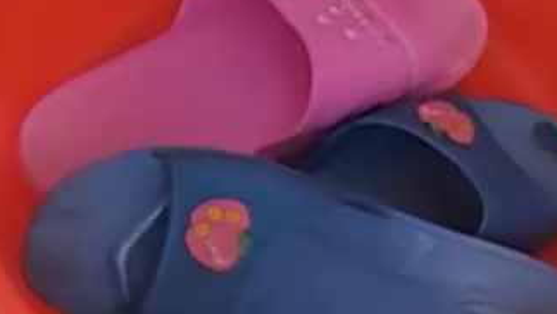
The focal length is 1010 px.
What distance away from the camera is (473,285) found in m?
0.431

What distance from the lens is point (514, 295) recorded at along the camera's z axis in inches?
17.11

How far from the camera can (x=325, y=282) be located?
402 mm

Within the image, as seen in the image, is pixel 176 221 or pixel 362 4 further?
pixel 362 4

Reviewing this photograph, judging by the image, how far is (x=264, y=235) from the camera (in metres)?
0.385

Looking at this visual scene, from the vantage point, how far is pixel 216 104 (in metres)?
0.481

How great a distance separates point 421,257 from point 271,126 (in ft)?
0.316

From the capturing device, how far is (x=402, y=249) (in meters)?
0.420

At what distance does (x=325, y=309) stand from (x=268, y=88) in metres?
0.119

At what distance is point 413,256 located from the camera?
426 mm

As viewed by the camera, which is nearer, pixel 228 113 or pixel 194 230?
pixel 194 230

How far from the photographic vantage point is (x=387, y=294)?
0.414 m

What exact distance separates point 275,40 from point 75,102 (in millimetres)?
98

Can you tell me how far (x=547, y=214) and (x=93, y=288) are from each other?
21.1 centimetres

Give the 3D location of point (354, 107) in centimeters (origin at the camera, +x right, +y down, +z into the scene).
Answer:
(3.4, -2.2, 47.8)

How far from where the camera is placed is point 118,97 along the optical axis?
478mm

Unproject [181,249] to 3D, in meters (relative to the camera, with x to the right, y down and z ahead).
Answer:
(-0.037, 0.036, 0.391)

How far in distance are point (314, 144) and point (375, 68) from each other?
0.044m

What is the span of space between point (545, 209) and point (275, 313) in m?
0.152

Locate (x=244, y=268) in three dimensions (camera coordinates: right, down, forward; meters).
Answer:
(-0.013, 0.042, 0.383)
